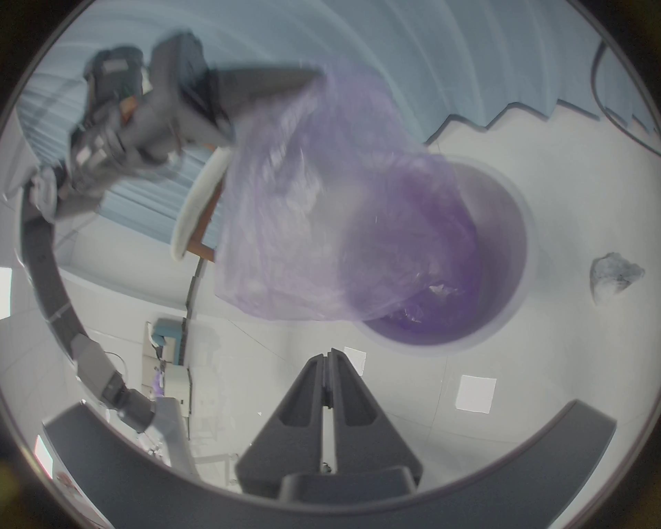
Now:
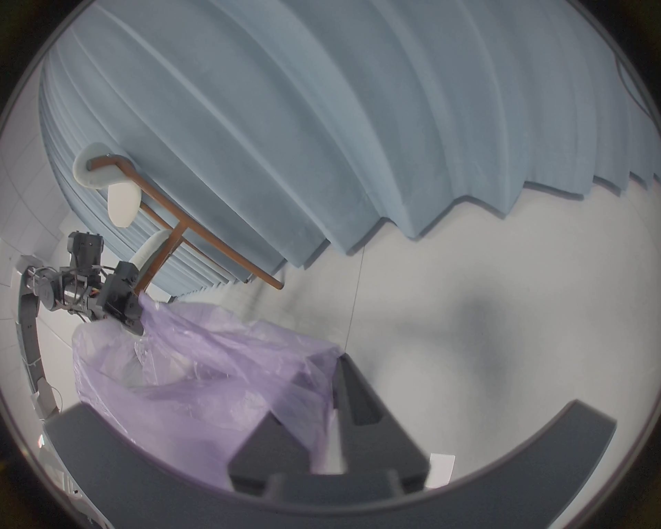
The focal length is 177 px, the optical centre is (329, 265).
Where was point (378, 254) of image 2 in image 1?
[454, 142]
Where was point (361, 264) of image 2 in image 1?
[440, 151]
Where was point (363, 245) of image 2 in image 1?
[435, 137]
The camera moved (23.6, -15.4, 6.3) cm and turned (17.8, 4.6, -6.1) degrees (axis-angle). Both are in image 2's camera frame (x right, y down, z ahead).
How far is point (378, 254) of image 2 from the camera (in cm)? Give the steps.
Match in image 1: (454, 142)
Lens distortion: too large to triangulate
Estimated depth ≈ 43.5 cm
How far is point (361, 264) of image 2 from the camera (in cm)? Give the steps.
Match in image 1: (440, 151)
Lens distortion: too large to triangulate
Estimated depth ≈ 45.3 cm
